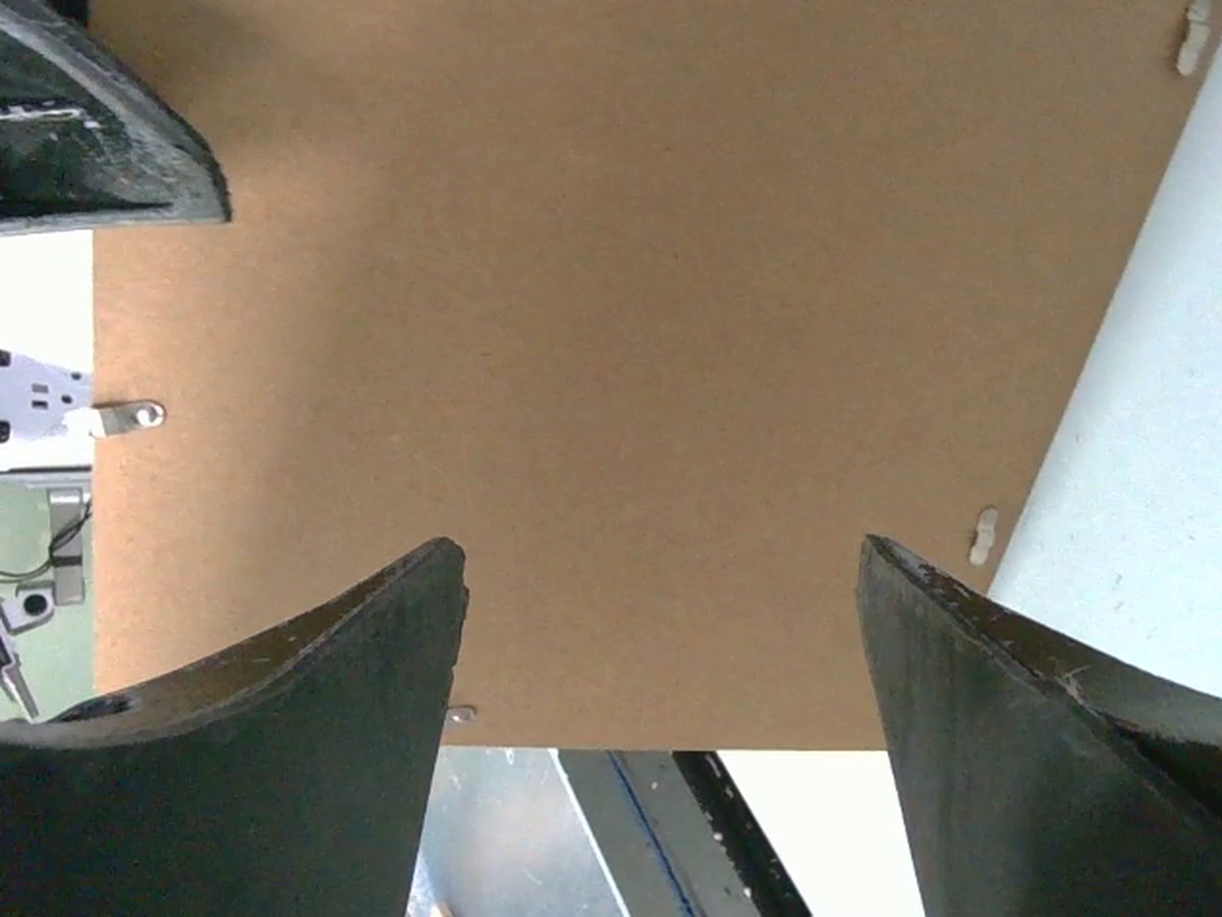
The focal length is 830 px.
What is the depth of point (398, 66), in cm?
20.5
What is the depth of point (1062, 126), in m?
0.254
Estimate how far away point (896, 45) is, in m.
0.232
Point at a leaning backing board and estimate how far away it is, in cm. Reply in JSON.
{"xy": [630, 280], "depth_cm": 23.8}
